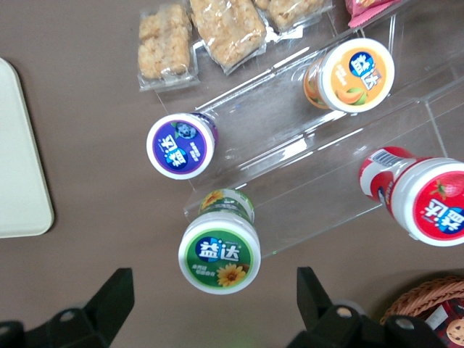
(1) If the end effector travels 5 cm straight along where it's pointed, does it stop short of the green gum? True or false?
Solution: false
